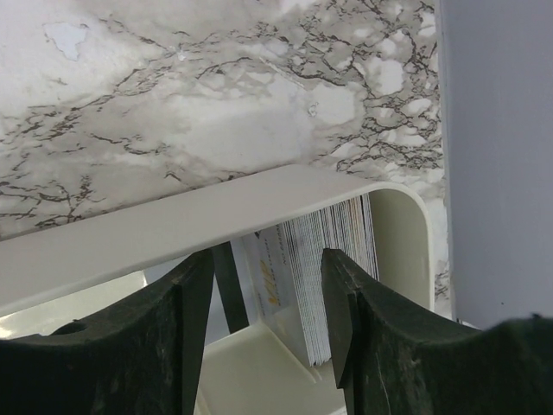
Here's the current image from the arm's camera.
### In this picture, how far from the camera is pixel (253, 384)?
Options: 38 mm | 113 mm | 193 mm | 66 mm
193 mm

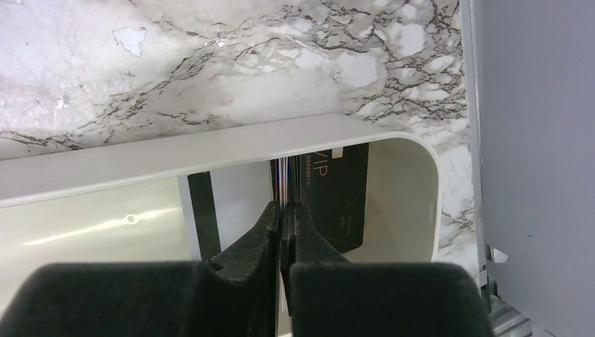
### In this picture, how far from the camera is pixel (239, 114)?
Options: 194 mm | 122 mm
194 mm

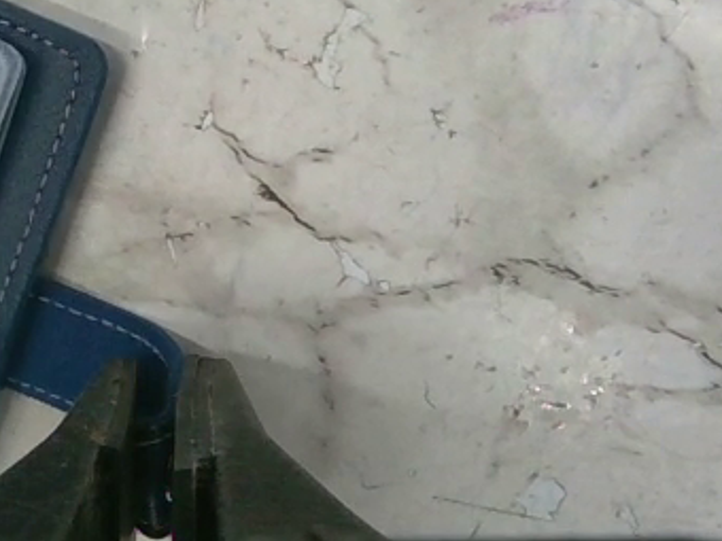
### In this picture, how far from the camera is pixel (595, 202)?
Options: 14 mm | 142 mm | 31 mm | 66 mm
142 mm

